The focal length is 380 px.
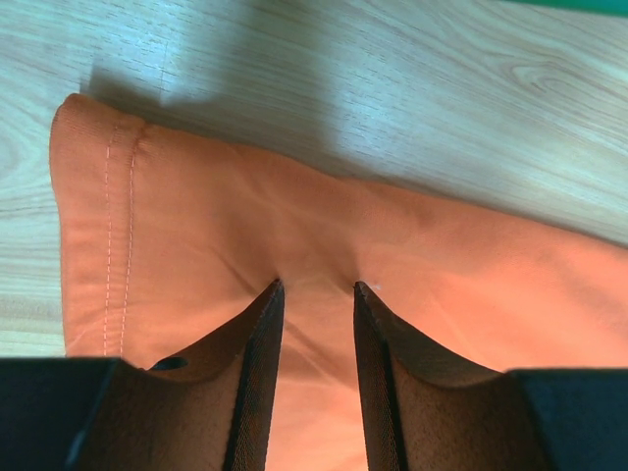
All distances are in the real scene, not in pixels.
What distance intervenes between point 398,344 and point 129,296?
10.0 cm

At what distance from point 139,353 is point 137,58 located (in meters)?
0.11

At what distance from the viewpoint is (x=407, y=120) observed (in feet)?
0.38

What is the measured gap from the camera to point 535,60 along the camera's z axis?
111mm

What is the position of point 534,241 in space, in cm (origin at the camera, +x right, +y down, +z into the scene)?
(8.5, 0.1, 15.1)

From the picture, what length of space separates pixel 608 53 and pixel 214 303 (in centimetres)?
15.3

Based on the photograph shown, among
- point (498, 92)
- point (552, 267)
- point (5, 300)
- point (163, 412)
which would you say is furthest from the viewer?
point (552, 267)

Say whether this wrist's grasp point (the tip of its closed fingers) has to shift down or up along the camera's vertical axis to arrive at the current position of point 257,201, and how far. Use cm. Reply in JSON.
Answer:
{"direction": "up", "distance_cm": 3.2}

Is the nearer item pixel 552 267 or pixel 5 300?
pixel 5 300

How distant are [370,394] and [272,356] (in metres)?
0.03

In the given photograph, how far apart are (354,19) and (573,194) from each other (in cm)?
10.6

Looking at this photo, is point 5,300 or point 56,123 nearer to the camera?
point 56,123

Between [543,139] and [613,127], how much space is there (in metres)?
0.03

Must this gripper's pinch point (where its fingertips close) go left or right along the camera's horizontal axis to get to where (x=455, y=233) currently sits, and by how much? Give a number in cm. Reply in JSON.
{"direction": "right", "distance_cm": 5.1}

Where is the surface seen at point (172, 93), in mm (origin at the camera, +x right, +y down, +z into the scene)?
(-40, -39, 103)

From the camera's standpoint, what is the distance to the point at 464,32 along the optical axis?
0.10 m

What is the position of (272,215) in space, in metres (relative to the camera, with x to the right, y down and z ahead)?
(-0.016, -0.008, 0.127)

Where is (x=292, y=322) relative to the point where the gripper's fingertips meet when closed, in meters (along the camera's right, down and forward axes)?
(-0.010, 0.014, 0.010)

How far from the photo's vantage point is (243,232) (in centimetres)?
13.0

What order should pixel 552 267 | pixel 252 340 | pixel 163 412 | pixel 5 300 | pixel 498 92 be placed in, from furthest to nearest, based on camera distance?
pixel 552 267 → pixel 5 300 → pixel 498 92 → pixel 252 340 → pixel 163 412

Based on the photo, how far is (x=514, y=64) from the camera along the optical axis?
0.11 m

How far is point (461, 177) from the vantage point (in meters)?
0.13

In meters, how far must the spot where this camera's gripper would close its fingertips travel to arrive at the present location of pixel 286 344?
0.03

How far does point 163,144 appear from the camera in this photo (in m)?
0.10

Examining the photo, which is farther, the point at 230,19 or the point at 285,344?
the point at 285,344

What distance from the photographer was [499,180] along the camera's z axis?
13.5 cm

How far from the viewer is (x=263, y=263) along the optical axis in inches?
5.48
